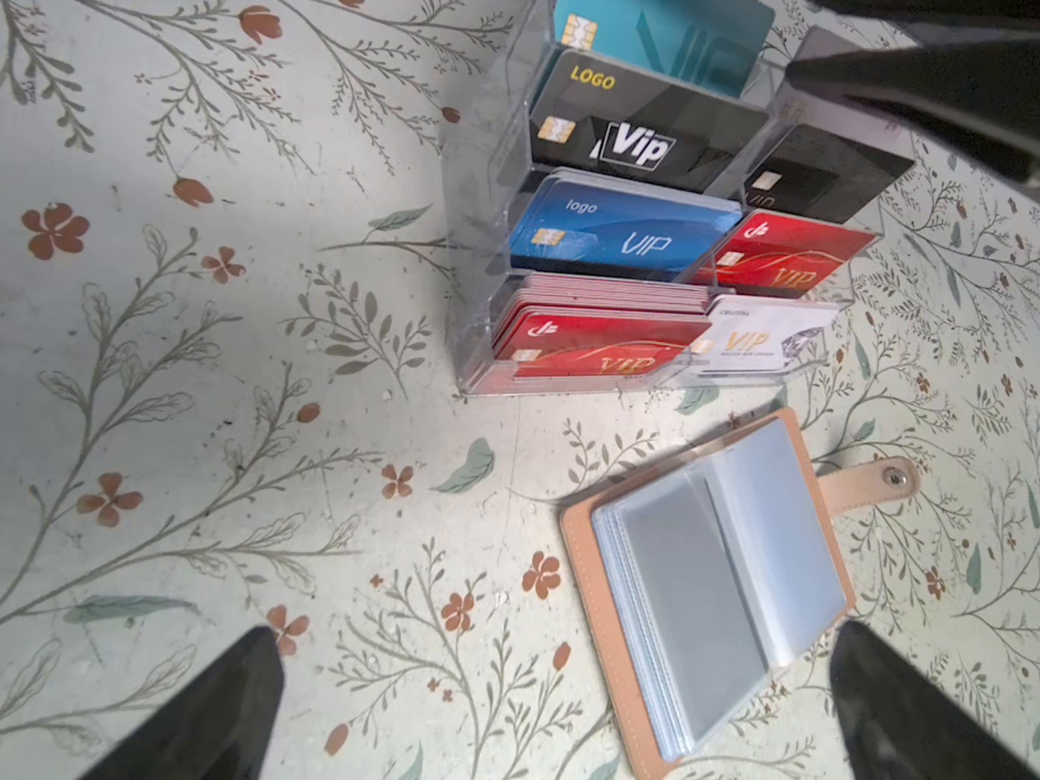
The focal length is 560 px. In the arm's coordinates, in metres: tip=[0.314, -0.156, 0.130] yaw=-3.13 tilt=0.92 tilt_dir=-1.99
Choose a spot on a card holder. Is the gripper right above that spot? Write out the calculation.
Card holder: at (703, 548)
Spot straight below the gripper: (380, 606)
Gap right in the image: about 0.137 m
Gap up in the image: about 0.016 m
Image right, in the arm's axes = (cos(yaw), sin(yaw)) = (cos(-3.13), sin(-3.13)) = (-1.000, -0.012)
Image up, in the arm's axes = (-sin(yaw), cos(yaw)) = (0.012, -1.000)
Move = gap right * image right + gap up * image up = 0.137 * (-1.000, -0.012) + 0.016 * (0.012, -1.000) = (-0.137, -0.018) m
New position = tip + move = (0.314, -0.156) + (-0.137, -0.018) = (0.177, -0.174) m
Distance to move = sqrt((-0.137)^2 + (-0.018)^2) = 0.138 m
Lined up (within 0.02 m)? 0.138 >= 0.02, so no
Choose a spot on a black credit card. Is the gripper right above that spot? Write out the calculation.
Black credit card: at (631, 123)
Spot straight below the gripper: (380, 606)
Gap right in the image: about 0.050 m
Gap up in the image: about 0.144 m
Image right, in the arm's axes = (cos(yaw), sin(yaw)) = (cos(-3.13), sin(-3.13)) = (-1.000, -0.012)
Image up, in the arm's axes = (-sin(yaw), cos(yaw)) = (0.012, -1.000)
Move = gap right * image right + gap up * image up = 0.050 * (-1.000, -0.012) + 0.144 * (0.012, -1.000) = (-0.048, -0.145) m
New position = tip + move = (0.314, -0.156) + (-0.048, -0.145) = (0.266, -0.301) m
Distance to move = sqrt((-0.048)^2 + (-0.145)^2) = 0.153 m
Lined up (within 0.02 m)? 0.153 >= 0.02, so no
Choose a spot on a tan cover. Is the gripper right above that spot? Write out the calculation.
Tan cover: at (874, 483)
Spot straight below the gripper: (380, 606)
Gap right in the image: about 0.258 m
Gap up in the image: about 0.048 m
Image right, in the arm's axes = (cos(yaw), sin(yaw)) = (cos(-3.13), sin(-3.13)) = (-1.000, -0.012)
Image up, in the arm's axes = (-sin(yaw), cos(yaw)) = (0.012, -1.000)
Move = gap right * image right + gap up * image up = 0.258 * (-1.000, -0.012) + 0.048 * (0.012, -1.000) = (-0.257, -0.051) m
New position = tip + move = (0.314, -0.156) + (-0.257, -0.051) = (0.057, -0.207) m
Distance to move = sqrt((-0.257)^2 + (-0.051)^2) = 0.262 m
Lined up (within 0.02 m)? 0.262 >= 0.02, so no
